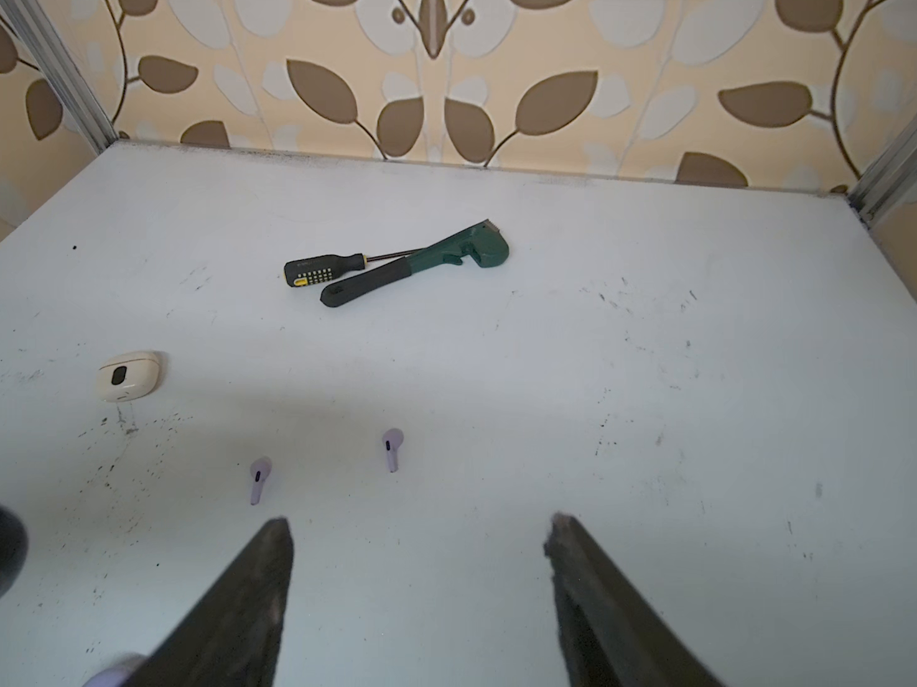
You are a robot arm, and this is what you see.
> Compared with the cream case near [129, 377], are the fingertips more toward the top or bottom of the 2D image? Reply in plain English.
The fingertips are closer to the bottom edge than the cream case near [129, 377].
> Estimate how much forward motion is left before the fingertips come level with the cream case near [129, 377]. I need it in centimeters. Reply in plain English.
It's 26.7 cm.
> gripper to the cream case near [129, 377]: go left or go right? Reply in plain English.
I'm going with left.
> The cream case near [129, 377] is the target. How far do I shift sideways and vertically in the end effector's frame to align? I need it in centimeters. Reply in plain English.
The gripper should go 27.3 cm to the left and 15.1 cm down.
